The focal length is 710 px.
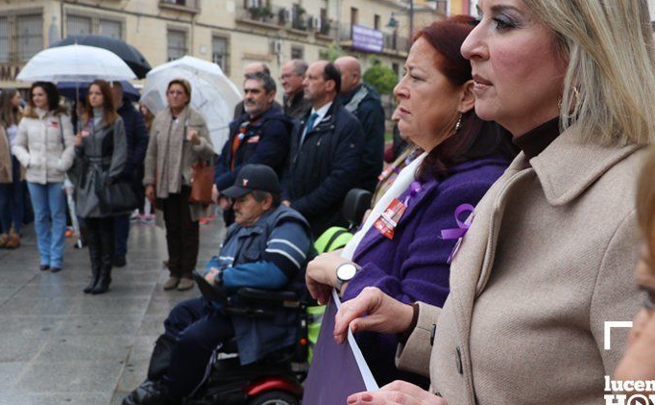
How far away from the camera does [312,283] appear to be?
2149mm

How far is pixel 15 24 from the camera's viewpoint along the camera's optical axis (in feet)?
87.5

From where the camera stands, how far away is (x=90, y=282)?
7365 mm

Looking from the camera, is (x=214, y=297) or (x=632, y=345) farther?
(x=214, y=297)

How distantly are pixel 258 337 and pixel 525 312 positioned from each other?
106 inches

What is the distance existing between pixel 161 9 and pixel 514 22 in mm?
30864

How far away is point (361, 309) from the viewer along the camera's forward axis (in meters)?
1.61

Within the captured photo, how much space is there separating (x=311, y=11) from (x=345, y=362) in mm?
42416

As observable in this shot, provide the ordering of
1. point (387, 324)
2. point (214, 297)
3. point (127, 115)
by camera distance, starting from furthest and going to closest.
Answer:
point (127, 115), point (214, 297), point (387, 324)

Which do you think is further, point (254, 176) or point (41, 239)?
point (41, 239)

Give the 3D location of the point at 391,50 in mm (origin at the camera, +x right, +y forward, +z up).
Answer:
(4872, 54741, 11610)

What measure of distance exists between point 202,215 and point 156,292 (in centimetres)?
91

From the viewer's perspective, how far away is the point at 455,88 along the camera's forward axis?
211cm

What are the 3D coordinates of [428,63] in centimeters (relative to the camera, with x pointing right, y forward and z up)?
(30, 213, 41)

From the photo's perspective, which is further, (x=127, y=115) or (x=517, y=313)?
(x=127, y=115)

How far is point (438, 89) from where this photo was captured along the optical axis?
83.2 inches

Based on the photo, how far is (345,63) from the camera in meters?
7.01

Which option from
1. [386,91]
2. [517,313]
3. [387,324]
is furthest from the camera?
[386,91]

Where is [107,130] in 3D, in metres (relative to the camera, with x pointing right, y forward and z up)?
(-2.26, 7.21, 0.74)

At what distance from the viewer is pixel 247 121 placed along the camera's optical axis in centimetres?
649

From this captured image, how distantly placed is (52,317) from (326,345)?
509cm

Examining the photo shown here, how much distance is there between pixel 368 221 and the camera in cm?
213

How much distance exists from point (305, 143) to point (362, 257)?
342 cm
